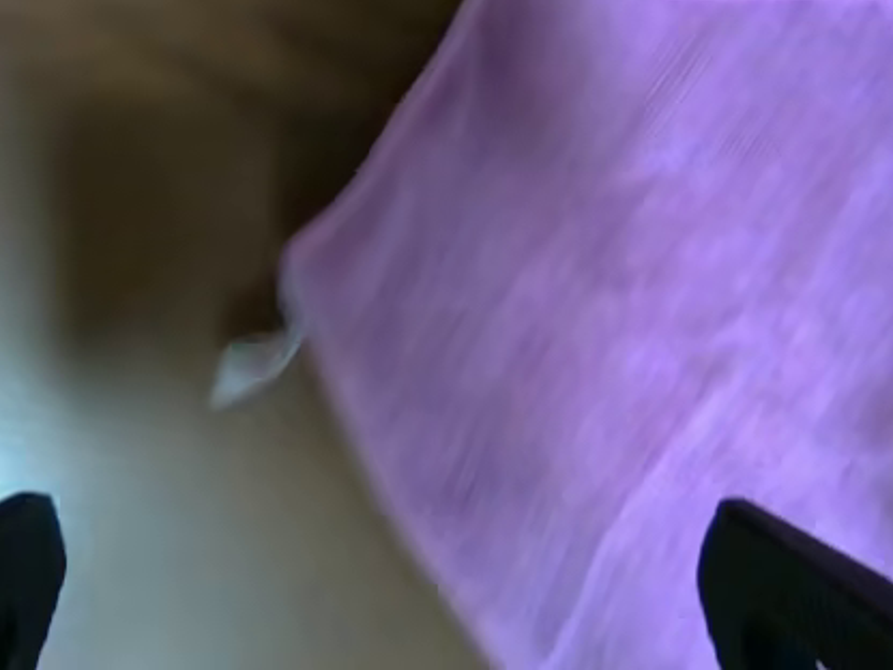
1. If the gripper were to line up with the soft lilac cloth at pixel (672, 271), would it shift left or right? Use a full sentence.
The side of the gripper that the soft lilac cloth at pixel (672, 271) is on is the right.
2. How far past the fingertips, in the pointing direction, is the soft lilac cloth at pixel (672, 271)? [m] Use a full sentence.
Projected onto the approach axis, the distance from the fingertips to the soft lilac cloth at pixel (672, 271) comes to 0.126 meters.
